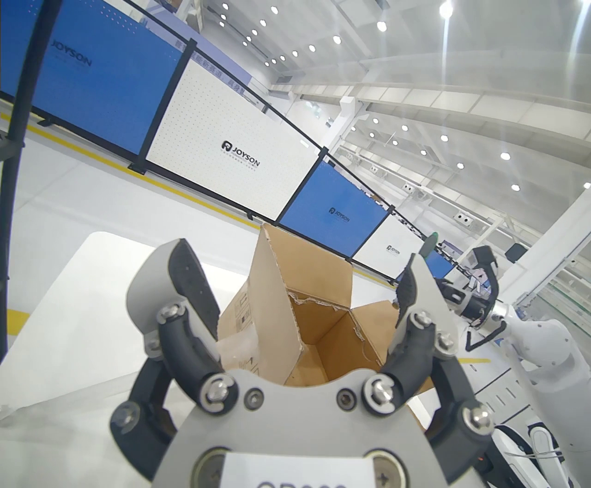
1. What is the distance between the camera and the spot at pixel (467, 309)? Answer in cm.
41.9
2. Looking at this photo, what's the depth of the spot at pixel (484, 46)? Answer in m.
3.826
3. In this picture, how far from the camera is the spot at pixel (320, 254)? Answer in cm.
56.1
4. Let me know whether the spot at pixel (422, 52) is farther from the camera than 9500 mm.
No
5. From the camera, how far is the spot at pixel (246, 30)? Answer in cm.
660.1
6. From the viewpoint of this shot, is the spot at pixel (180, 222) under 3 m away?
Yes
